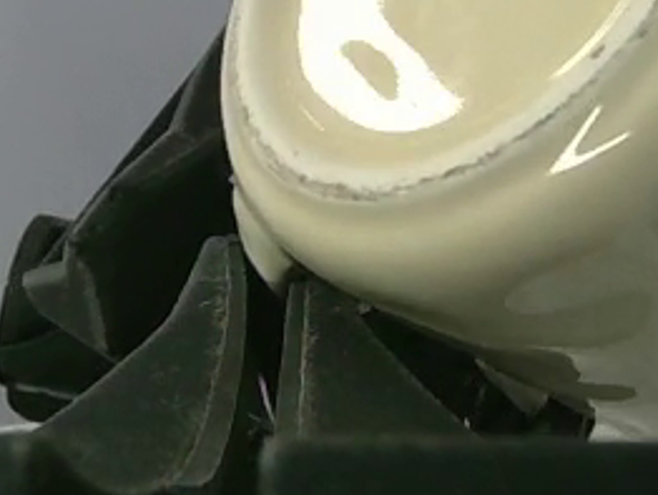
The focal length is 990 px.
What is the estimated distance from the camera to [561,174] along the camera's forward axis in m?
0.090

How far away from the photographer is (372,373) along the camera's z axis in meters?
0.095

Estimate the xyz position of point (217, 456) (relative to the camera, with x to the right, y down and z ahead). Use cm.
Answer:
(-0.8, 1.6, 7.7)

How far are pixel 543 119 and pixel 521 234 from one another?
0.011 meters

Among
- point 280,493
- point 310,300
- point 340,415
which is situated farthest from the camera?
point 310,300

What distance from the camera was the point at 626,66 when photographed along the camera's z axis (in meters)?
0.088

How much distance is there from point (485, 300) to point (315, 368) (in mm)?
19

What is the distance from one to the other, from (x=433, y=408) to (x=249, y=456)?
1.6 centimetres

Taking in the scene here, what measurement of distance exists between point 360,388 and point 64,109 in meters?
0.679

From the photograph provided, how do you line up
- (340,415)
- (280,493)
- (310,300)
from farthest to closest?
(310,300) > (340,415) > (280,493)

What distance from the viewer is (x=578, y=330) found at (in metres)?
0.105

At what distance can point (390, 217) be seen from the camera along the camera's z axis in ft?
0.340

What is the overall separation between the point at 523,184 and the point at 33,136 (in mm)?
686

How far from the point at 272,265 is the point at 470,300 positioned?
3.4 centimetres

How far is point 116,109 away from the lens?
739mm

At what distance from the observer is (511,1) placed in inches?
3.99

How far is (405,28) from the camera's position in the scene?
0.112 metres

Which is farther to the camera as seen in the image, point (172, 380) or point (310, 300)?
point (310, 300)

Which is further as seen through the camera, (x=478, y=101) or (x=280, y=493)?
(x=478, y=101)

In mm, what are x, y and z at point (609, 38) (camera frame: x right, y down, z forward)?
(26, -19, 90)

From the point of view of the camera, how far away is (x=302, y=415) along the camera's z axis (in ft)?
0.278

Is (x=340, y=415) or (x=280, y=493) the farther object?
(x=340, y=415)

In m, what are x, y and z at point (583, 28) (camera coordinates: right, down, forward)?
(0.024, -0.021, 0.093)
